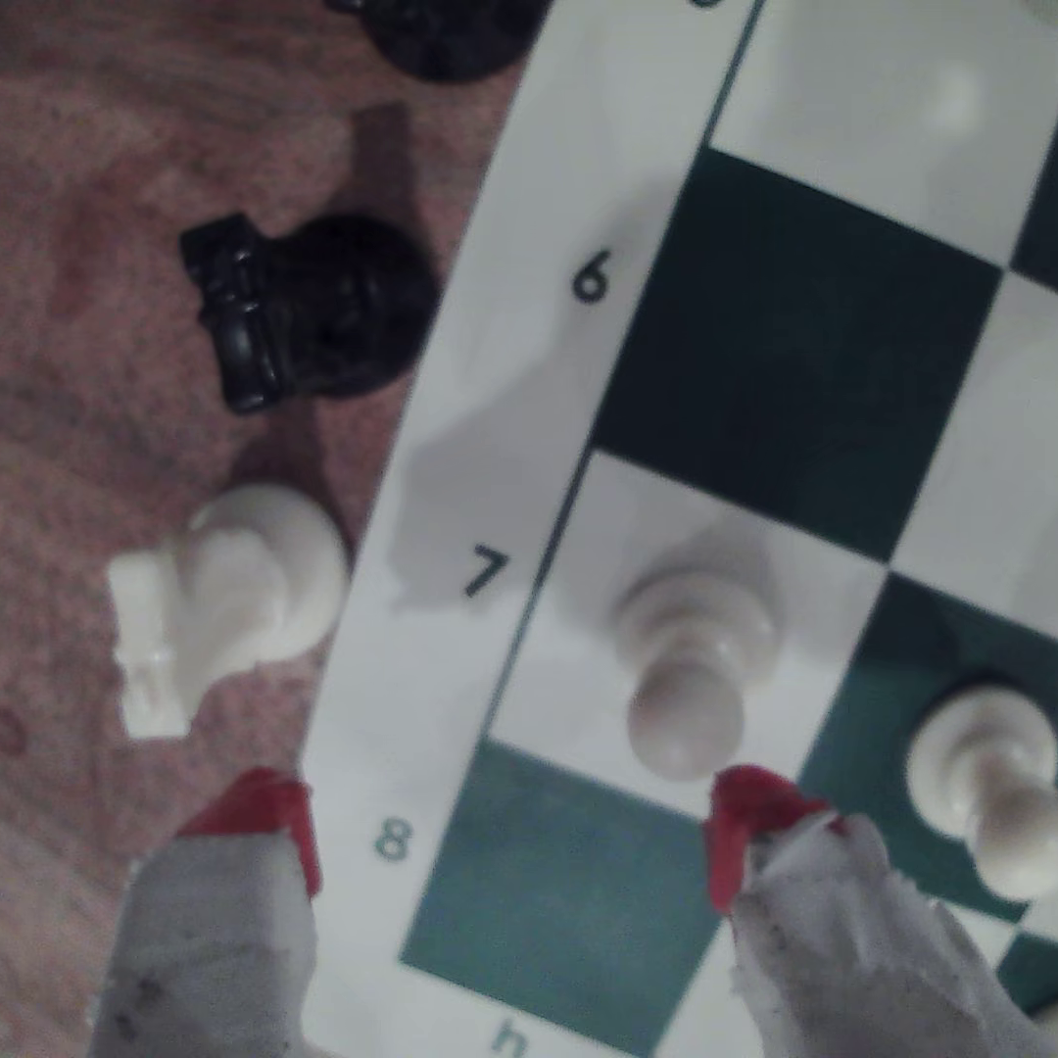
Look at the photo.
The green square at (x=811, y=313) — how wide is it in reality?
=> about 3.7 centimeters
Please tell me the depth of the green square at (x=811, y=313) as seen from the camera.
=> about 13.1 centimeters
